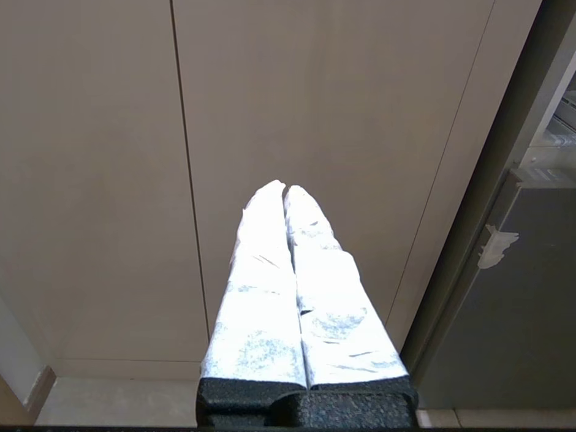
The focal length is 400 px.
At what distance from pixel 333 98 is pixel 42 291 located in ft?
2.748

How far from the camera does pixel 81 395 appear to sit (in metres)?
1.204

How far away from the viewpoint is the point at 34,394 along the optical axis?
1129 mm

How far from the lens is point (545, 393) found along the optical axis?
113.1 cm

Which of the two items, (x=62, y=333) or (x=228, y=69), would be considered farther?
(x=62, y=333)

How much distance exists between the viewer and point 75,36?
556 millimetres

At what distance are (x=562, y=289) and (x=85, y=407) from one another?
1.309 meters

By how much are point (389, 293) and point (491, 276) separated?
0.775 feet

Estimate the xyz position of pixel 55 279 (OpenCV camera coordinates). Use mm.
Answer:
(-566, 156, 909)

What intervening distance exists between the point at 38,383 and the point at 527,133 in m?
1.421

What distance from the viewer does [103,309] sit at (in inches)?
39.34

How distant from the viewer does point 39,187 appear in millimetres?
728

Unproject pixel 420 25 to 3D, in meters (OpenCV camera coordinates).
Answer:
(0.185, -0.270, 0.588)

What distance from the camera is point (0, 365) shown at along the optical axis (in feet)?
3.222

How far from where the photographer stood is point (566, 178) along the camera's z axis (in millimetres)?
693

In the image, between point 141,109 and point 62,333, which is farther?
point 62,333

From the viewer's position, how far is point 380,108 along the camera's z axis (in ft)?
2.188

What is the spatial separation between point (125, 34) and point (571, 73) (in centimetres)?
66.1

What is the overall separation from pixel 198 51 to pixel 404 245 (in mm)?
563

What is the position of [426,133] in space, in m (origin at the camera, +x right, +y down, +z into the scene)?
(0.230, -0.138, 0.702)
